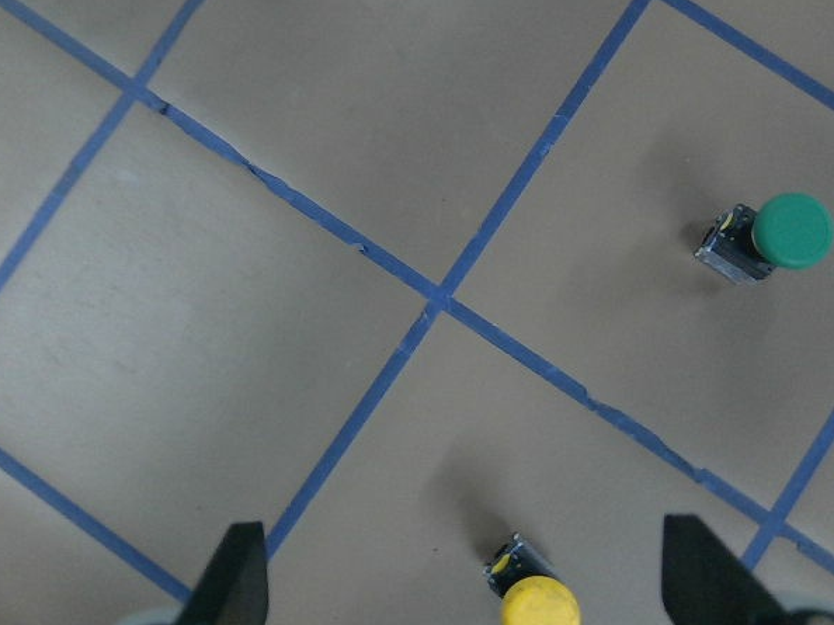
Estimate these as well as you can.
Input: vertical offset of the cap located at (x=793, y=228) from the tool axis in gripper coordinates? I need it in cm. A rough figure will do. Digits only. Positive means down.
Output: -7
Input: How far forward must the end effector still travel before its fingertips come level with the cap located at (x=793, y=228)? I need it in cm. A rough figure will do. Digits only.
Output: 17
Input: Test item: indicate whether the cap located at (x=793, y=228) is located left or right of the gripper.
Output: right
